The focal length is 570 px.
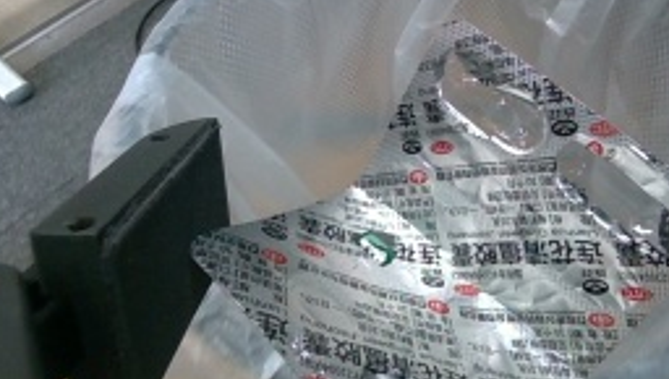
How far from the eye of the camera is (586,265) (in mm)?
84

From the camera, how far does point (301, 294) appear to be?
81mm

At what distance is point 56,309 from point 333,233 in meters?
0.037

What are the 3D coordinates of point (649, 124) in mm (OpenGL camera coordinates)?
(148, 31, -249)

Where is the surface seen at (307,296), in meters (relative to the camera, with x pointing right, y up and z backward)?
(-0.004, -0.015, -0.081)

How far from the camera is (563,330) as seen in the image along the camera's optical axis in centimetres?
8.2

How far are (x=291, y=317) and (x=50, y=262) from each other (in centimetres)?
3.0

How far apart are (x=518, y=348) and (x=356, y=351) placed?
24mm

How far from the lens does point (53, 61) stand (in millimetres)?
1592

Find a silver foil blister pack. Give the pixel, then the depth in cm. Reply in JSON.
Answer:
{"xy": [471, 278], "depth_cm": 8.7}

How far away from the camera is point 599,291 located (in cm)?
8.2

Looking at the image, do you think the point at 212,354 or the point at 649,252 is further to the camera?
the point at 212,354

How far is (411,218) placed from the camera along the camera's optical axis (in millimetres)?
93

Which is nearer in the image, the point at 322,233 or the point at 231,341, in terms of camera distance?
the point at 322,233

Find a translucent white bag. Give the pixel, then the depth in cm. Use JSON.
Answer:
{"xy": [301, 43], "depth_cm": 28.2}

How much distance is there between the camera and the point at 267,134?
0.295 metres

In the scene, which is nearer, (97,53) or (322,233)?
(322,233)

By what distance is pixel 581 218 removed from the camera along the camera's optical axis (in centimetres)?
8.6
